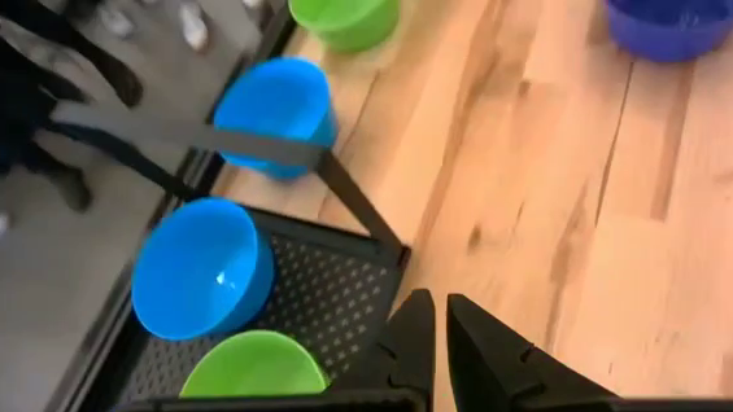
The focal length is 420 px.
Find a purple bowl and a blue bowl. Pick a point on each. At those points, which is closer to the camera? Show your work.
Purple bowl: at (667, 30), depth ≈ 30.4 cm
Blue bowl: at (203, 274), depth ≈ 38.4 cm
Compare the depths: 30.4 < 38.4
Closer to the camera: purple bowl
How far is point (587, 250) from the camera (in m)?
0.304
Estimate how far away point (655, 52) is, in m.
0.328
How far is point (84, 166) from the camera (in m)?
1.878
